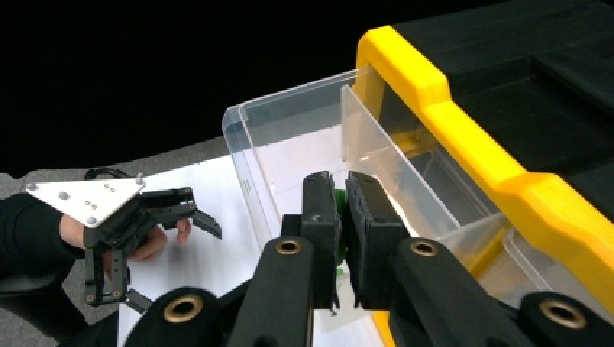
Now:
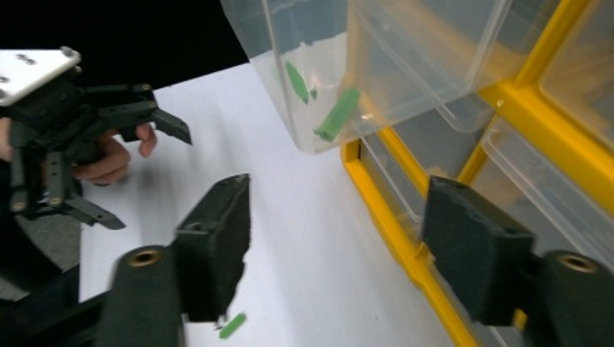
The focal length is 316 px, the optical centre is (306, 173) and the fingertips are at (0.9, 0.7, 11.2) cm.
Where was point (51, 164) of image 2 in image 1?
[114, 260]
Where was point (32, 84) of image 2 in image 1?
[114, 210]
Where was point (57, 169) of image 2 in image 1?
[118, 265]
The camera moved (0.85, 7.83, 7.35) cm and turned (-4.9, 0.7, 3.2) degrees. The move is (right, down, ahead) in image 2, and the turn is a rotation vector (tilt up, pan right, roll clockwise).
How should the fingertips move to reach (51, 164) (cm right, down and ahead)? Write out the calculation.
Match in image 1: (114, 260)
Lens distortion: small
With the camera's turn undone = (114, 260) rotated by (4.9, -0.7, -3.2) degrees = (117, 243)
Disparity in y = 243 - 164 = 79 px
Pixels from centre = 243 - 173 = 70 px
Depth = (focal length * move down - pixels from centre * move ahead) / disparity = (316 * 7.83 - 70 * 7.35) / 79 = (2474.28 - 514.5) / 79 = 1959.78 / 79 = 24.8 cm
Right of the camera ≈ -20.3 cm
Down from the camera ≈ -0.7 cm
Offset = (right, down, depth) - fingertips = (-20.3, -0.7, 24.8) - (0.9, 0.7, 11.2) = (-21.2, -1.4, 13.6) cm
If I closed now, would that point be between the fingertips? no
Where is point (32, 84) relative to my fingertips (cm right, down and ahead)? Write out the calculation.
Match in image 1: (114, 210)
Lens distortion: small
With the camera's turn undone = (114, 210) rotated by (4.9, -0.7, -3.2) degrees = (112, 194)
Disparity in y = 194 - 84 = 110 px
Pixels from centre = 194 - 173 = 21 px
Depth = (focal length * move down - pixels from centre * move ahead) / disparity = (316 * 7.83 - 21 * 7.35) / 110 = (2474.28 - 154.35) / 110 = 2319.93 / 110 = 21.1 cm
Right of the camera ≈ -18.5 cm
Down from the camera ≈ -6.0 cm
Offset = (right, down, depth) - fingertips = (-18.5, -6.0, 21.1) - (0.9, 0.7, 11.2) = (-19.4, -6.7, 9.9) cm
If I closed now, would that point be between the fingertips? no
